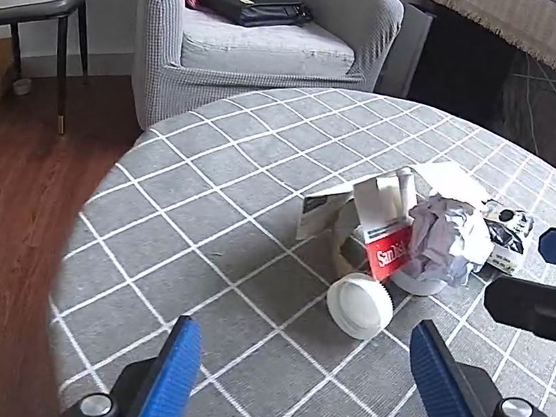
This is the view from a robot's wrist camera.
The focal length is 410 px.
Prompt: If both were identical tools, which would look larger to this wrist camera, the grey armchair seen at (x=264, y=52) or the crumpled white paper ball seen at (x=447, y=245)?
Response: the crumpled white paper ball

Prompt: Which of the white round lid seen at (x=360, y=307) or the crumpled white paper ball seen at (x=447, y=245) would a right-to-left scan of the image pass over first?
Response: the crumpled white paper ball

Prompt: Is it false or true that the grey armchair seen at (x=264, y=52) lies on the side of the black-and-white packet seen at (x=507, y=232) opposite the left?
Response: false

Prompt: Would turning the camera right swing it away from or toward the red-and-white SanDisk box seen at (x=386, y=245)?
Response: toward

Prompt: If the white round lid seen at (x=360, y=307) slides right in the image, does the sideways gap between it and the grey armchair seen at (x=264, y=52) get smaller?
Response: no

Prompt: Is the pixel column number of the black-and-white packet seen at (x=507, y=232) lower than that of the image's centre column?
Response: no

